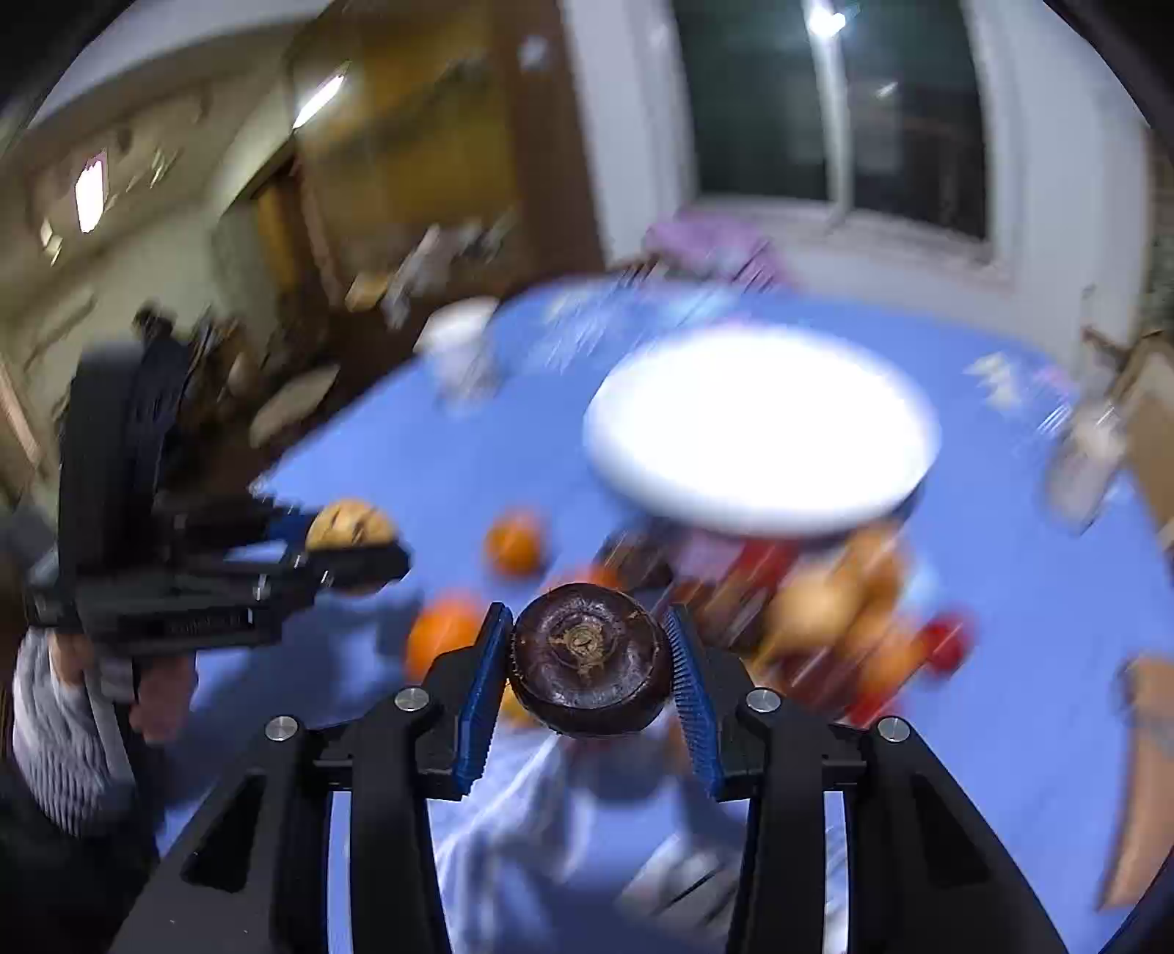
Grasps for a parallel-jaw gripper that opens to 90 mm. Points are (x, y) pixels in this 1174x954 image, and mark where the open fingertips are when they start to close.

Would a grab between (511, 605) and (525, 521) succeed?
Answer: Yes

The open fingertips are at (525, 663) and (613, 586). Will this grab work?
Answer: No

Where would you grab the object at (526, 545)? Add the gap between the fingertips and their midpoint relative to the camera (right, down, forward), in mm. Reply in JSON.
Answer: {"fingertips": [[481, 571], [561, 557]], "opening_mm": 50, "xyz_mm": [-41, 38, 265]}

